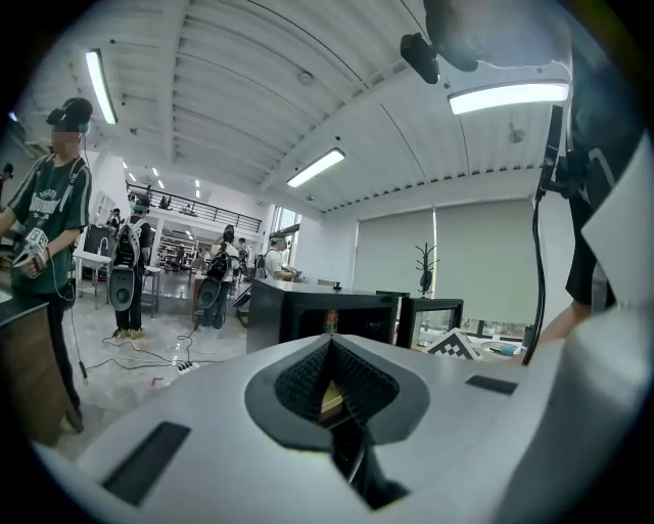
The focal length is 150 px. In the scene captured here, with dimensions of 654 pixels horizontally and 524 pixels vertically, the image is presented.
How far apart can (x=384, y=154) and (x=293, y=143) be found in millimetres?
1310

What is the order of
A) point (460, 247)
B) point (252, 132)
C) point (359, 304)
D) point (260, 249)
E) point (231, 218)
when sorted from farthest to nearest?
point (260, 249)
point (231, 218)
point (460, 247)
point (252, 132)
point (359, 304)

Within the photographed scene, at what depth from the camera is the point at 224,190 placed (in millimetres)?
4005

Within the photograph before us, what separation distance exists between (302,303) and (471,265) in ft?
9.622

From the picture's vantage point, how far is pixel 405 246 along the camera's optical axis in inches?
109.58

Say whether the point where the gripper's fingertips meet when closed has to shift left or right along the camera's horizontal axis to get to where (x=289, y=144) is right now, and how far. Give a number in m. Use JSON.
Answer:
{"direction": "left", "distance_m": 0.561}

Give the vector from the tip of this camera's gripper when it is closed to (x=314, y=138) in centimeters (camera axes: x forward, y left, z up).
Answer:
(157.1, 18.4, 161.8)

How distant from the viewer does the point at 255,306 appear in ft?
1.346

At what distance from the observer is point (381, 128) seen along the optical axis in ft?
4.790

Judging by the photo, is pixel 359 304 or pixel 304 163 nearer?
pixel 359 304

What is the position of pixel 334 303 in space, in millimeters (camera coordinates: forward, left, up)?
(298, -13, -86)

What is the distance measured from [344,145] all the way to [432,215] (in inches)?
77.15

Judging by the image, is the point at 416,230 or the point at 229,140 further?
the point at 416,230

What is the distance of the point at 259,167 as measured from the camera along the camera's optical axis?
2.324m

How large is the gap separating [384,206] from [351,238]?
3.391ft

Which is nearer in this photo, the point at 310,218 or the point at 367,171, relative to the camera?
the point at 367,171

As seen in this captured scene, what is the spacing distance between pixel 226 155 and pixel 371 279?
364.6 centimetres

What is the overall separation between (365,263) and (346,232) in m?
0.856

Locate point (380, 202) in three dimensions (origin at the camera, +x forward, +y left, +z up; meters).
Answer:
(2.993, -1.093, 1.204)

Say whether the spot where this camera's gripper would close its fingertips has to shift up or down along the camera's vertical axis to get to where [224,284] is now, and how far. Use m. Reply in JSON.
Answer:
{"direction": "down", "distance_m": 0.326}

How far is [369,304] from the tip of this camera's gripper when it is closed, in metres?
0.277

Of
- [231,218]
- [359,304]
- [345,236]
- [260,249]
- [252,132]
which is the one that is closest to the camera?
[359,304]

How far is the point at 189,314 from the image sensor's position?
2226 mm

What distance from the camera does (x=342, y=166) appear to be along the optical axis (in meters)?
2.281

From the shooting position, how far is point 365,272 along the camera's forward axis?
3.292m

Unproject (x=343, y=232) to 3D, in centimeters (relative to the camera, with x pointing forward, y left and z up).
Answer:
(366.5, -38.5, 65.9)

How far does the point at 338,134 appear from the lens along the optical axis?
165.8 cm
